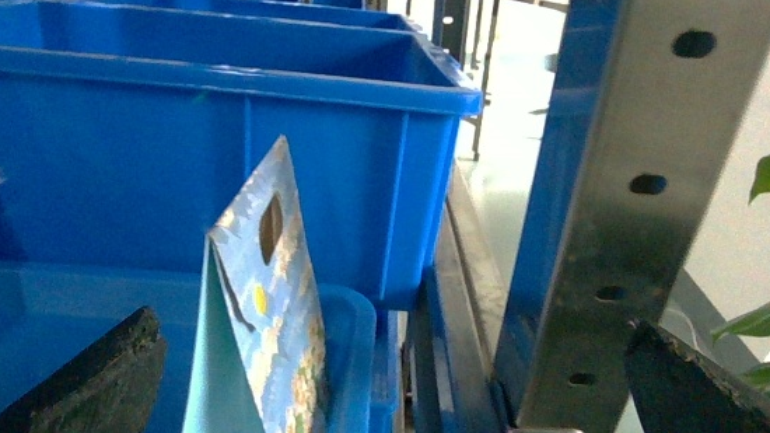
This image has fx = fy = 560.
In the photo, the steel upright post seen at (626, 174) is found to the right of the gripper.
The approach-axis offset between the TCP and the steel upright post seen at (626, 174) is 4 in.
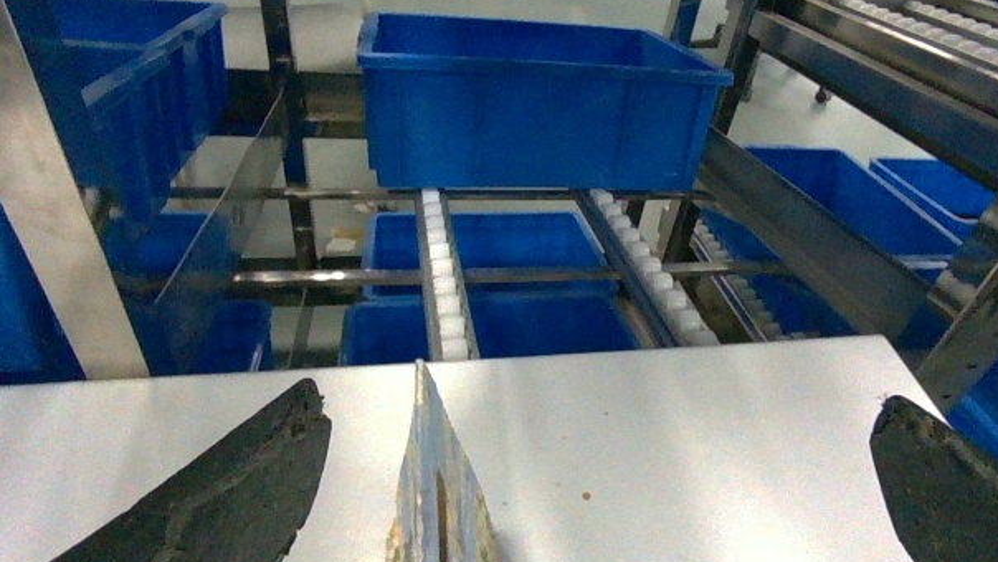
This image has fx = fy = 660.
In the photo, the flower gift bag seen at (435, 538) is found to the left of the gripper.
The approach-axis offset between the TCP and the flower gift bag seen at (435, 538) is 3 in.
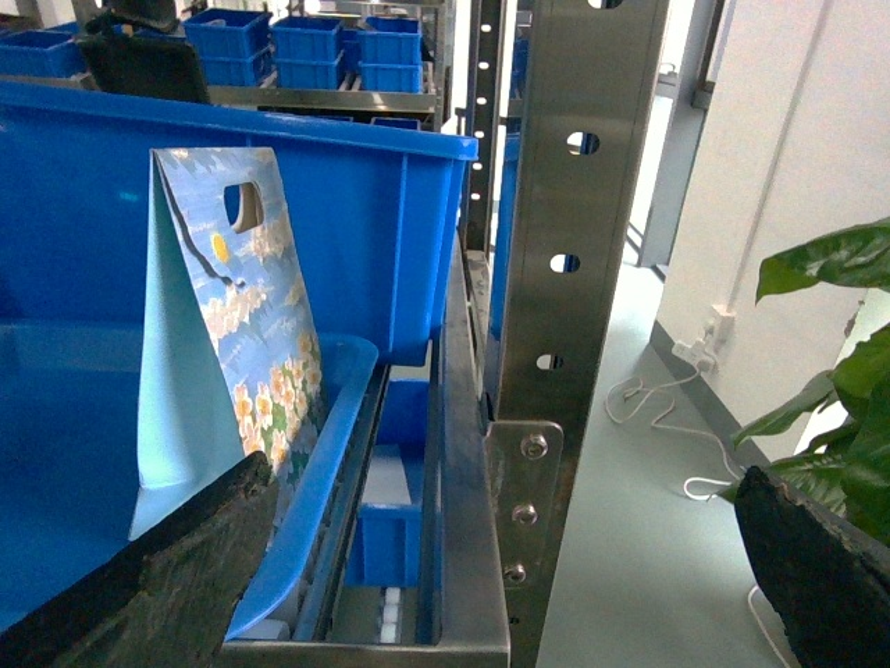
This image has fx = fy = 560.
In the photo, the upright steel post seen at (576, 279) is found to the right of the gripper.
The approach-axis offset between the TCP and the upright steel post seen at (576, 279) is 6 in.
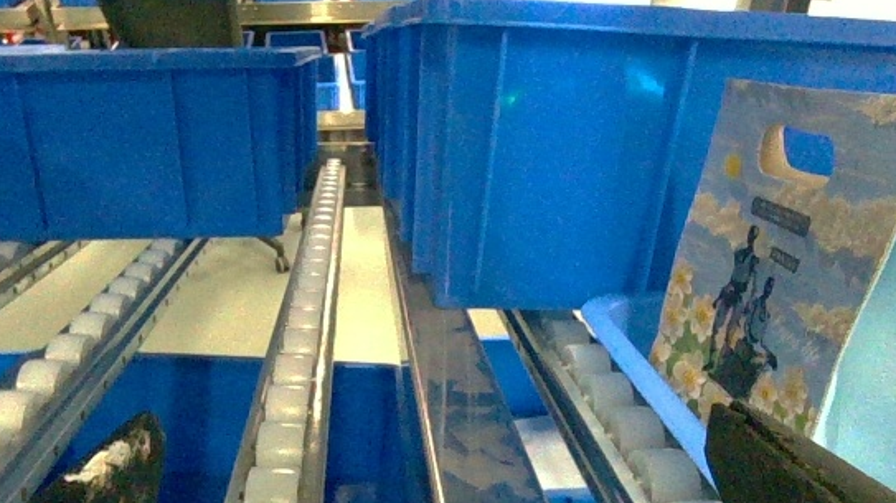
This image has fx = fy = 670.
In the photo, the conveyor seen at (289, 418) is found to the left of the gripper.
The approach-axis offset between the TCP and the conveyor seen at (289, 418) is 7 in.
